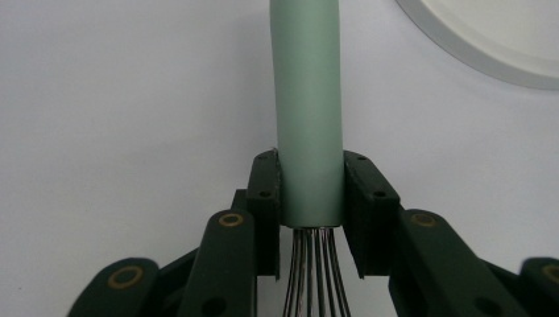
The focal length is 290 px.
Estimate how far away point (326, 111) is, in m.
0.087
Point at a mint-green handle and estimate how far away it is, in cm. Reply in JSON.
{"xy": [303, 19], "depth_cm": 8.3}
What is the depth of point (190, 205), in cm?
13.0
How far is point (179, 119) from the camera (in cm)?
13.7
